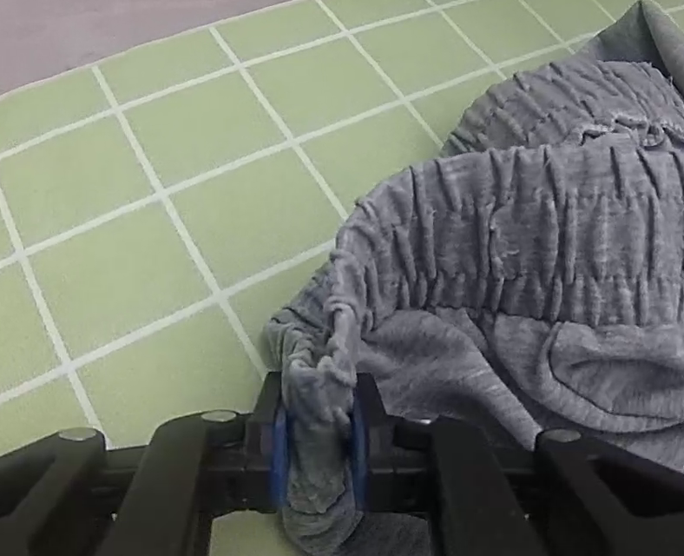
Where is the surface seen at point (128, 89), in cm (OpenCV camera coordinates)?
(-7.2, -6.3, 20.5)

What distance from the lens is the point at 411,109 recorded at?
0.22 meters

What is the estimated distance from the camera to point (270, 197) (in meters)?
0.20

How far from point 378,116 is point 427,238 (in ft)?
0.27

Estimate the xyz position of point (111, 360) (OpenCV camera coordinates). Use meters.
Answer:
(-0.061, 0.022, 0.164)

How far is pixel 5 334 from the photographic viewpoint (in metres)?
0.16

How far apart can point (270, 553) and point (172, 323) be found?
6.6 cm

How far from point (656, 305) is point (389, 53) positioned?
0.14 m

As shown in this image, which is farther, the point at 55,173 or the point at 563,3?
the point at 563,3

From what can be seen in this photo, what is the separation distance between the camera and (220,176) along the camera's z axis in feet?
0.64

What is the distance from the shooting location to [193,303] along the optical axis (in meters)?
0.18

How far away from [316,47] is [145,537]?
0.20m

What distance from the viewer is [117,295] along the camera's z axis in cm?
17.2

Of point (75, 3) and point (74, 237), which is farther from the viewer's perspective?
point (75, 3)

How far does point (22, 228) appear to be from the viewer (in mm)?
175

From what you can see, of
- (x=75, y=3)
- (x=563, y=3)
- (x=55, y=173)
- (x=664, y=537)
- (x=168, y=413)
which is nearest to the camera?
(x=664, y=537)

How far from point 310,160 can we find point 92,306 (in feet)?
0.27

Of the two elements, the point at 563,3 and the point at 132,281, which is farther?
the point at 563,3

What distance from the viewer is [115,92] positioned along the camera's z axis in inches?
8.00

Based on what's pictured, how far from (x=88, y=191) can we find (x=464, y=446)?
0.461ft

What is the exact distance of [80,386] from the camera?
15.9cm

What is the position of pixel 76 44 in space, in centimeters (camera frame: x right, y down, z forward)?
(-9.6, -8.3, 21.0)

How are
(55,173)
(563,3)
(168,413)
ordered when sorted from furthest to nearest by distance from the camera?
(563,3) > (55,173) > (168,413)
